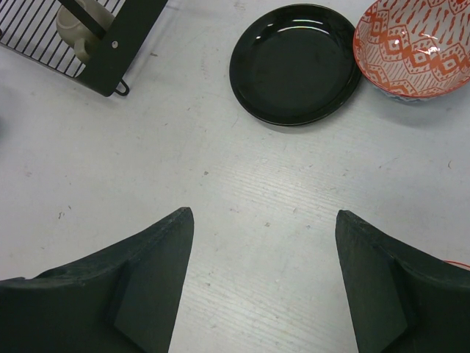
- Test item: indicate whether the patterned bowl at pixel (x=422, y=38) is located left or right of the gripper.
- Right
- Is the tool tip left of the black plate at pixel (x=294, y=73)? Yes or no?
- Yes
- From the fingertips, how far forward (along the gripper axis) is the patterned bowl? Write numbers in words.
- Nine inches
